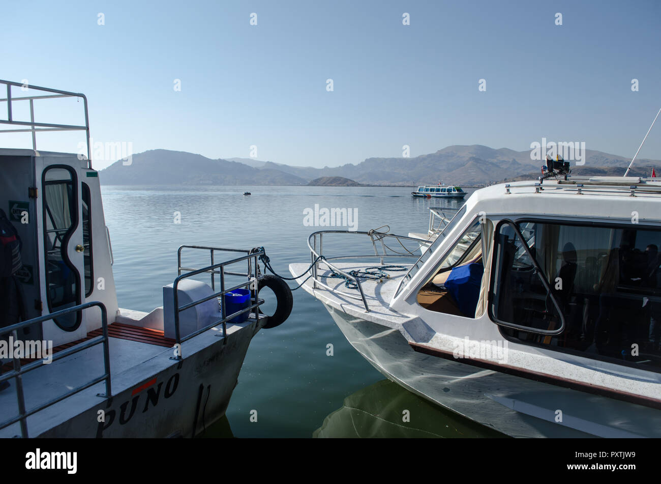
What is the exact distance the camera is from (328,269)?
7824 millimetres

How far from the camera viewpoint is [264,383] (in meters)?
6.76

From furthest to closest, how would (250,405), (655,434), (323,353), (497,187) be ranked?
(323,353), (250,405), (497,187), (655,434)

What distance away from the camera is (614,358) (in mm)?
4094

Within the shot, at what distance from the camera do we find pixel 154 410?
170 inches

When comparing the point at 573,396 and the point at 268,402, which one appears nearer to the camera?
the point at 573,396

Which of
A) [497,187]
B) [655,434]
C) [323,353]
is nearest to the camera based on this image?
[655,434]

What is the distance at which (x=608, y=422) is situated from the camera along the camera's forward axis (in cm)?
412

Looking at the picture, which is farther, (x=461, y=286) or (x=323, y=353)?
(x=323, y=353)

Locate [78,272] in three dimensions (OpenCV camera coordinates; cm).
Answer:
(-305, 36, 496)

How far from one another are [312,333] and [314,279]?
275cm

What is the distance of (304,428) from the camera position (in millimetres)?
5660

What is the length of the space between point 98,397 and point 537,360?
4.31 meters

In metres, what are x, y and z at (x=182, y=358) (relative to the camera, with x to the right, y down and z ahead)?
(-1.63, 1.28, 4.52)

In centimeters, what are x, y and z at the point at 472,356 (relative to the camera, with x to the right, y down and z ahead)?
(156, 125, 448)

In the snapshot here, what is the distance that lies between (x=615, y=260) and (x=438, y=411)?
10.4 feet

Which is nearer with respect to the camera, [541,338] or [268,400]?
[541,338]

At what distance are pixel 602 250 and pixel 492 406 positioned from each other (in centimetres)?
213

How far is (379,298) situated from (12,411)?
4244 mm

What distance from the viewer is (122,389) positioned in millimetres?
3861

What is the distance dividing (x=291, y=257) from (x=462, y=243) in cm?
894

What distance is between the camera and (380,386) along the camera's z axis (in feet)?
22.3

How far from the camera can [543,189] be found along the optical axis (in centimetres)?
457
